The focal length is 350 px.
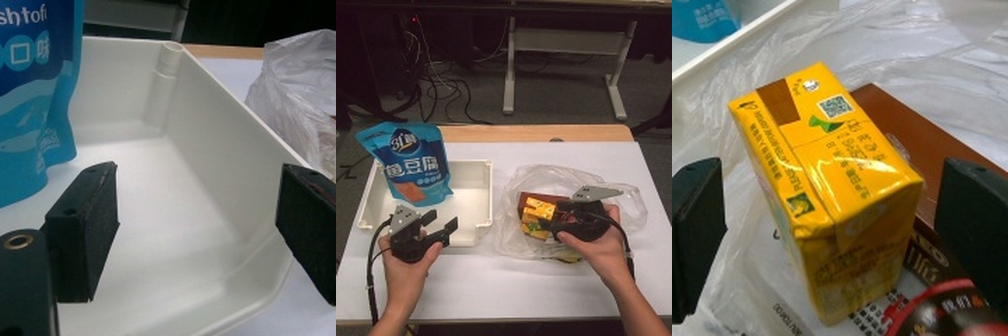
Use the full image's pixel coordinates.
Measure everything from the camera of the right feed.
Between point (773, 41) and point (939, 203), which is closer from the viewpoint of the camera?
point (939, 203)

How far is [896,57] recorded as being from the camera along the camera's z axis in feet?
0.69

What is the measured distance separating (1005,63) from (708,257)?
202 millimetres

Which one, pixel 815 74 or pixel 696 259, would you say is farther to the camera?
pixel 815 74

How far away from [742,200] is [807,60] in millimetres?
84

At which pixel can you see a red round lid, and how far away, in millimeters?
(949, 330), 108 millimeters

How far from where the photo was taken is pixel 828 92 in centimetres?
12.4

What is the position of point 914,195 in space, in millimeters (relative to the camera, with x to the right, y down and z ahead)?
(22, 8, 107)

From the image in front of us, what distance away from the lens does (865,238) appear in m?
0.11

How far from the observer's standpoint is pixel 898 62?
211 millimetres

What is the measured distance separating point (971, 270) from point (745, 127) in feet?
0.26

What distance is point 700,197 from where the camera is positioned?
7.7cm

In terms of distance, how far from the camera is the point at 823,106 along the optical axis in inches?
4.69

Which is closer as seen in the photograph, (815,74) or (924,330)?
(924,330)

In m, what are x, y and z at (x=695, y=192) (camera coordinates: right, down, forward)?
(-0.033, 0.006, 0.076)

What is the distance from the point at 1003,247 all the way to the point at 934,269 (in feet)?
0.31

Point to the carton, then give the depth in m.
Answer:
(825, 193), 0.100 m

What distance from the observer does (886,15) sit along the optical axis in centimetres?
19.9

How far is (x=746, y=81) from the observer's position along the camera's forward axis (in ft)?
0.53

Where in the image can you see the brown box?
(910, 127)
